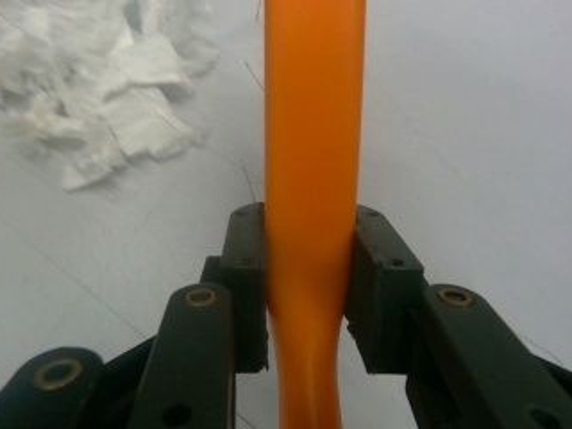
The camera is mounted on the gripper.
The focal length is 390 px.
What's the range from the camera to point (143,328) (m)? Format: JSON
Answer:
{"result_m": 0.172}
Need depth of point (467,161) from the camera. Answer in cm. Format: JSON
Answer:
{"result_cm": 19.7}
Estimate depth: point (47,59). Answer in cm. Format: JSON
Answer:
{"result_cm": 23.0}
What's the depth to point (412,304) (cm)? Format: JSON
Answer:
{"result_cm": 7.7}
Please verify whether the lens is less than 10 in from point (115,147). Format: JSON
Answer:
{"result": true}
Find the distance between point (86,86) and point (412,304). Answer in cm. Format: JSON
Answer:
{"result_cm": 22.2}
